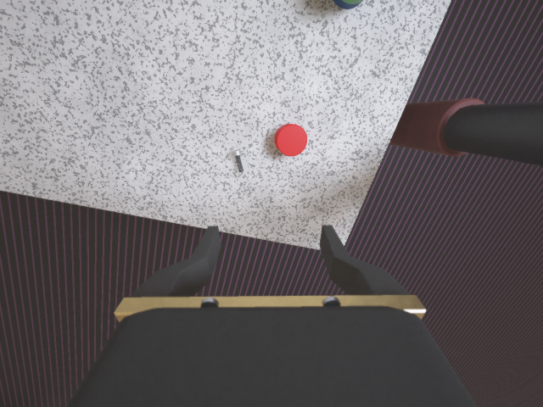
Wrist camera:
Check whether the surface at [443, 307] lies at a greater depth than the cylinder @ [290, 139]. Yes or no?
Yes.
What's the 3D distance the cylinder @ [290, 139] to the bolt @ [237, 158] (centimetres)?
8.6 centimetres.
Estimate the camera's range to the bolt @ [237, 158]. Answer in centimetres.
34.6 centimetres.
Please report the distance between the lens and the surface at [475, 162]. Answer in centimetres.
122.4 centimetres.
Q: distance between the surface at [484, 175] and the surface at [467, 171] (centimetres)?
11.3 centimetres.
